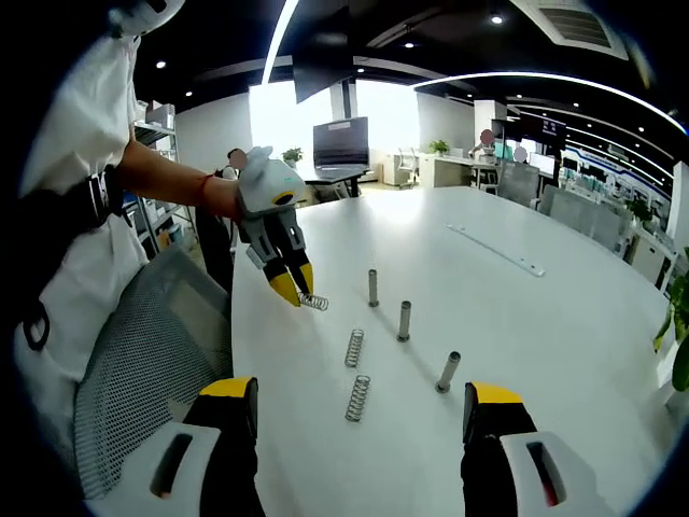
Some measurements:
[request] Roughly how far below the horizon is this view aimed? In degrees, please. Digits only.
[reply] 29
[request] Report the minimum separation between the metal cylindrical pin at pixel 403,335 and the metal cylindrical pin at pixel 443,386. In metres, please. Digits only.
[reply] 0.076
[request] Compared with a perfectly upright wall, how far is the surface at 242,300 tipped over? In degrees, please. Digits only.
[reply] 90
